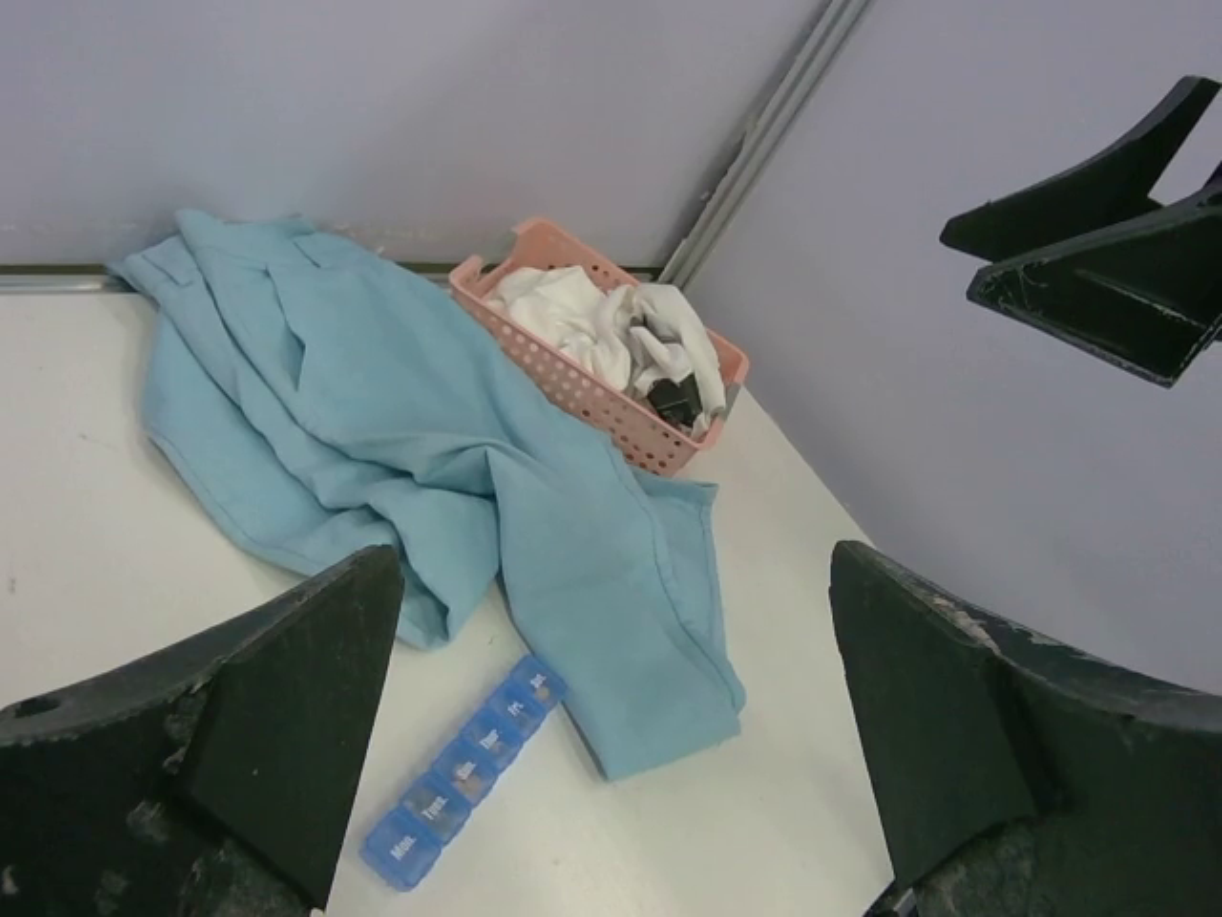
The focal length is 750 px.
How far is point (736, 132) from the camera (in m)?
0.965
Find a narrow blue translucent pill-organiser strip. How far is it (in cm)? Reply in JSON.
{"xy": [405, 841], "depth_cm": 42.3}
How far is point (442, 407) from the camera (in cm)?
65.7
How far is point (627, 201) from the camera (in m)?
0.958
